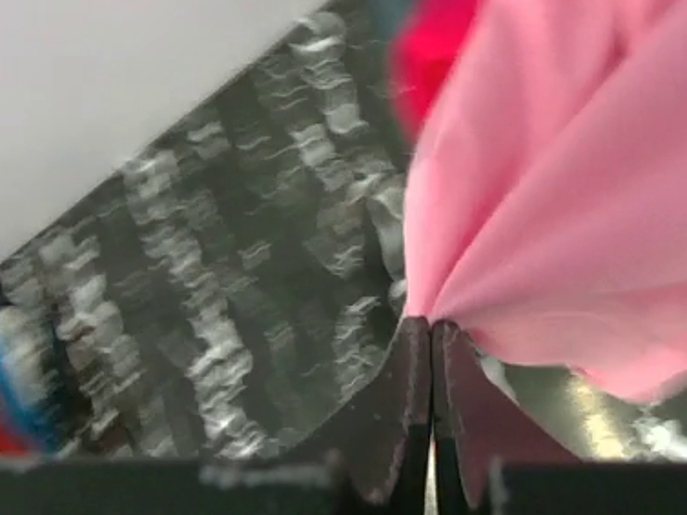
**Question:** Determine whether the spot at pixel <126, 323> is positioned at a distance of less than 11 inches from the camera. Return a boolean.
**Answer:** false

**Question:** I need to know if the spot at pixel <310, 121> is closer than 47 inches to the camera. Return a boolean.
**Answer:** true

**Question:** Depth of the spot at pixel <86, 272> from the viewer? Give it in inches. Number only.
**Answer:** 27.3

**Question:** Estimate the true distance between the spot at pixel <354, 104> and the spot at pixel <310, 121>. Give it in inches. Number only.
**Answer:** 1.6

